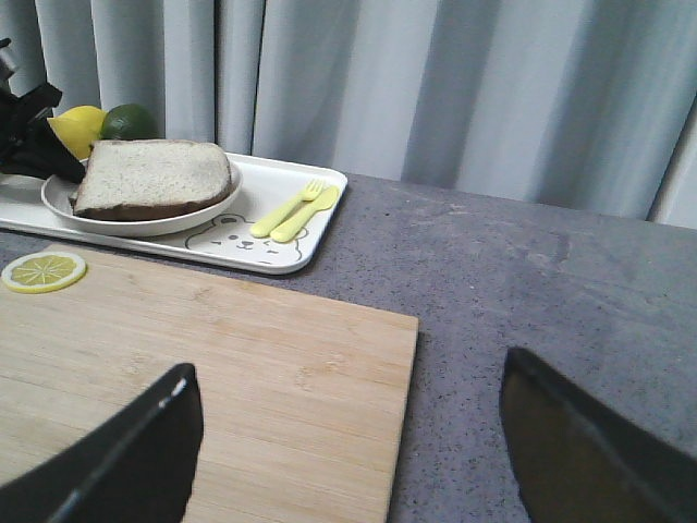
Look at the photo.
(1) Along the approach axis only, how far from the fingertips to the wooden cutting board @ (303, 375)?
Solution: The wooden cutting board @ (303, 375) is 8.1 inches ahead.
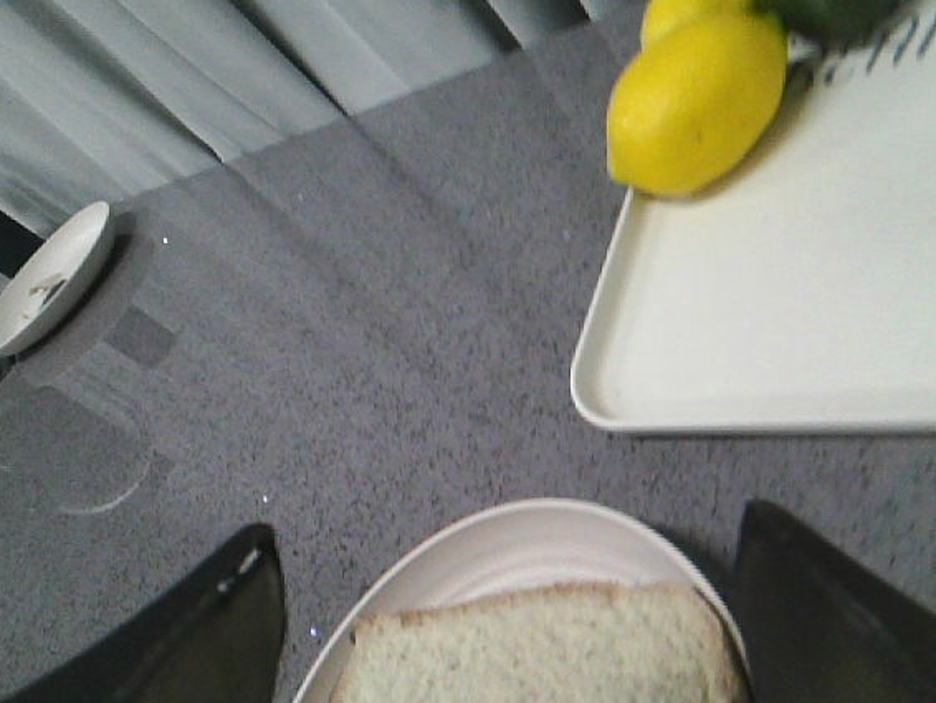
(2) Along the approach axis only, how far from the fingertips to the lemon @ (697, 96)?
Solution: The lemon @ (697, 96) is 10.6 inches ahead.
